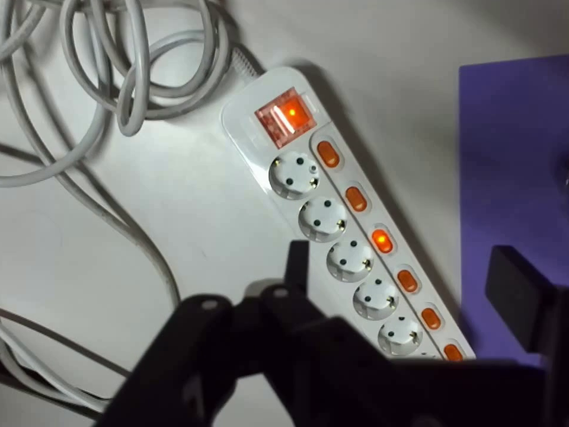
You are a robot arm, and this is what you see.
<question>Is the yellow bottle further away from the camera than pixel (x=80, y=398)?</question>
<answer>Yellow bottle not found.</answer>
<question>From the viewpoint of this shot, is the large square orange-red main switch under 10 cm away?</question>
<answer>No.</answer>
